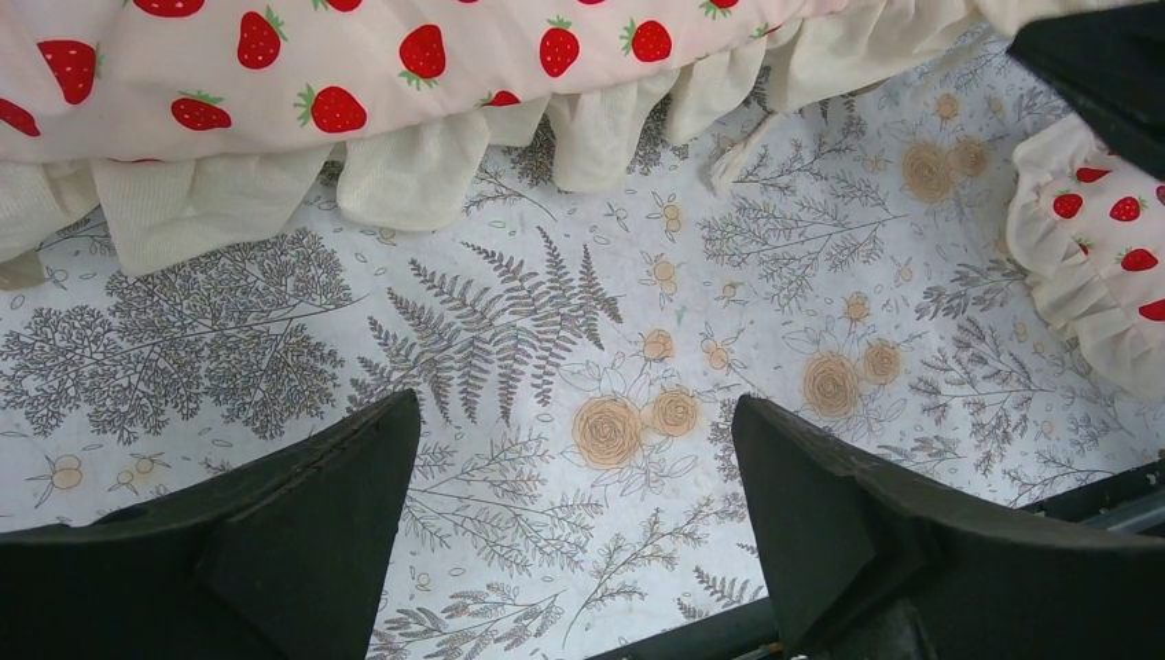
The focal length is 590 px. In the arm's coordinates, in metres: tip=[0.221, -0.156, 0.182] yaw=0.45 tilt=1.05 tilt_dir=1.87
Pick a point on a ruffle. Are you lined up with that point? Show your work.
Ruffle: pixel (1077, 305)
Spot straight below the gripper: (498, 421)
Error right in the image ≈ 0.390 m
Error up in the image ≈ 0.081 m
Image right, in the arm's axes = (cos(yaw), sin(yaw)) = (cos(0.45), sin(0.45)) = (0.900, 0.435)
Image up, in the arm's axes = (-sin(yaw), cos(yaw)) = (-0.435, 0.900)
Move = error right * image right + error up * image up = 0.390 * (0.900, 0.435) + 0.081 * (-0.435, 0.900) = (0.316, 0.243) m
Target = tip + move = (0.221, -0.156) + (0.316, 0.243) = (0.537, 0.087) m
Length of the move = sqrt(0.316^2 + 0.243^2) = 0.399 m
Lined up (within 0.02 m)? 0.399 >= 0.02, so no
